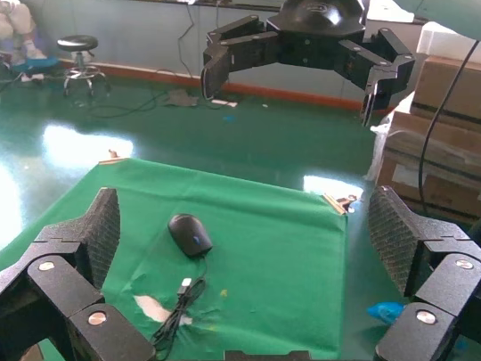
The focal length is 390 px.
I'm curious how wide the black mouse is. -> Roughly 6.1 cm.
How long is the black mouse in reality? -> Roughly 9.2 cm.
